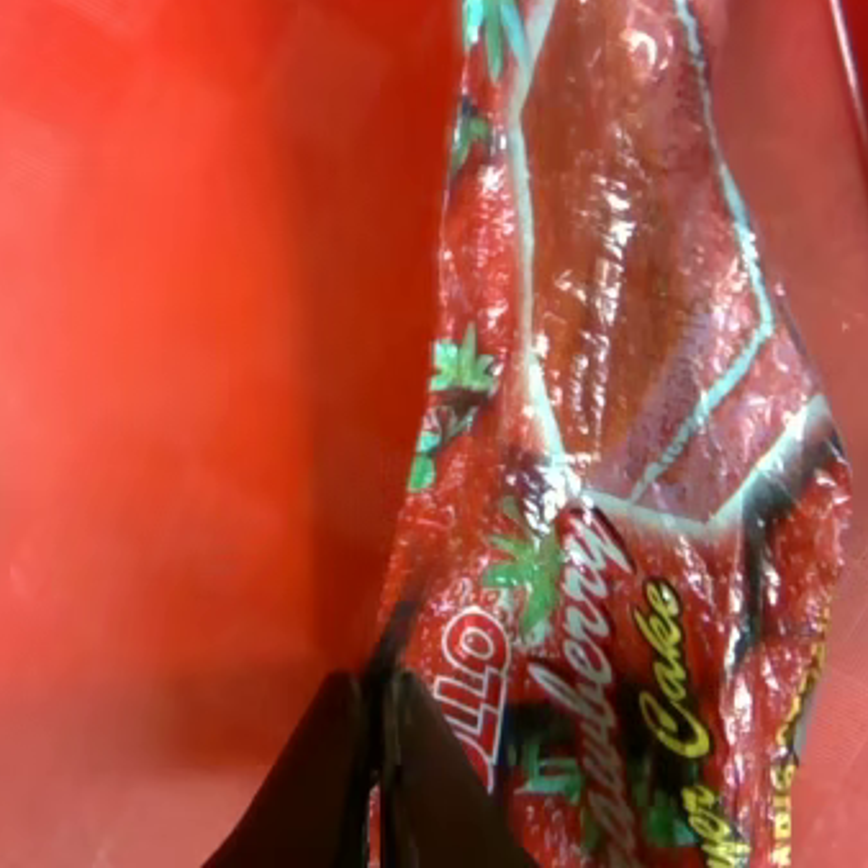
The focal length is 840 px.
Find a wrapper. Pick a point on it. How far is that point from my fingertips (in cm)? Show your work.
Where the fingertips would meet: at (370, 709), depth ~ 9.5 cm
Wrapper: at (627, 507), depth ~ 9.5 cm
Ahead = object depth - fingertip depth = 9.5 - 9.5 = 0.0 cm
Right of the fingertips ~ 2.9 cm
Down from the fingertips ~ -2.3 cm
Straight-line distance = sqrt(ahead**2 + right**2 + down**2) = sqrt(0.0**2 + 2.9**2 + (-2.3)**2) = 3.7 cm
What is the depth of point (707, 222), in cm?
9.5
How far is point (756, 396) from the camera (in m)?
0.10
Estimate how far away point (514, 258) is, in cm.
9.6
